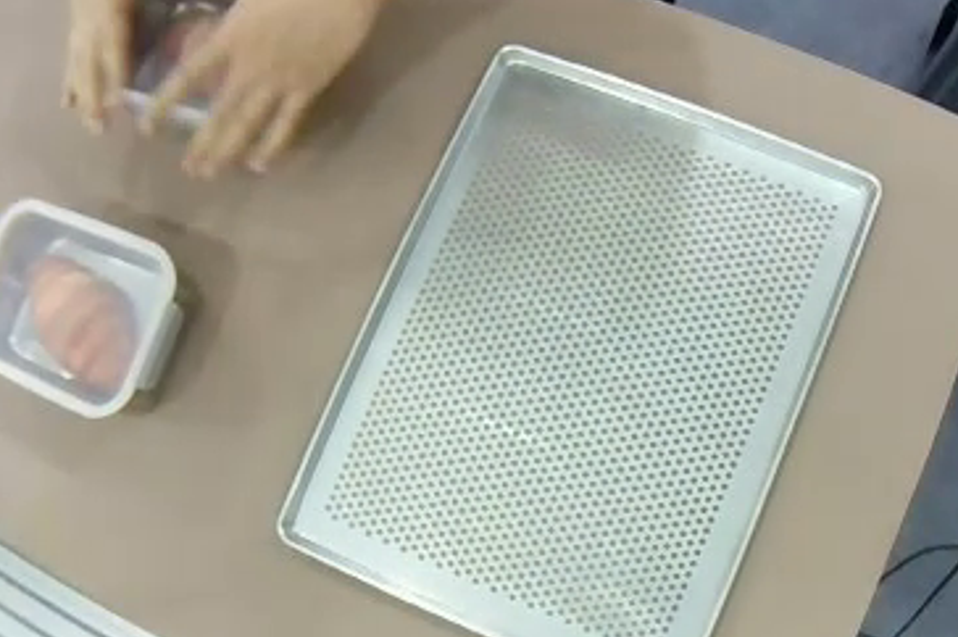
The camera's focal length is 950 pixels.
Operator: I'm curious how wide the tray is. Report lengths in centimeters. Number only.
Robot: 31
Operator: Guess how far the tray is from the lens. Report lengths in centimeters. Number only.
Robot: 66
